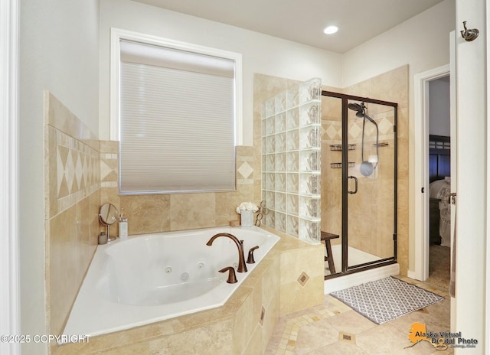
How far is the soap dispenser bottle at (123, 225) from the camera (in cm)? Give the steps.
Opposite edges: (123, 214), (123, 238)
Physical span ≈ 22.1 cm
Span in the image = 238 - 214 = 24 px
Focal length ≈ 260 px
Depth = focal length · physical span / span in the image = 260 · 22.1 / 24 = 239.4 cm
